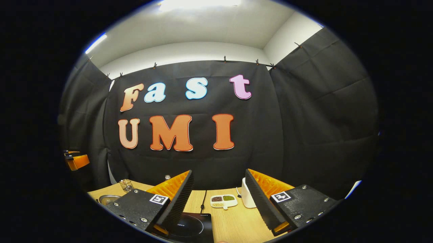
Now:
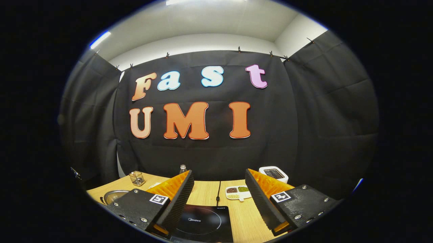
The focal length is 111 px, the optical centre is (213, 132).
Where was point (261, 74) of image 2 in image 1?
[245, 84]
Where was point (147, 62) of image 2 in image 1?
[136, 72]
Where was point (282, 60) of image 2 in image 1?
[268, 68]
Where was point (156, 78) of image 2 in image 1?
[143, 90]
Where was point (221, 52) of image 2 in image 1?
[206, 63]
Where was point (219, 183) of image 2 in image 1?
[205, 192]
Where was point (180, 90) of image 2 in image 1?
[165, 103]
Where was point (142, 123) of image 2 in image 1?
[130, 134]
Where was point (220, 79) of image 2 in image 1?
[204, 91]
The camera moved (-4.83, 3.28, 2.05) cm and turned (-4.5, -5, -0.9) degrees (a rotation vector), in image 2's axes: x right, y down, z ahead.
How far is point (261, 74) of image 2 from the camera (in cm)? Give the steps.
Same point in image 1: (245, 84)
Lens distortion: too large to triangulate
Depth ≈ 75.0 cm
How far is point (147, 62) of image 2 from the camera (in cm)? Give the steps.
Same point in image 1: (136, 72)
Lens distortion: too large to triangulate
Depth ≈ 78.9 cm
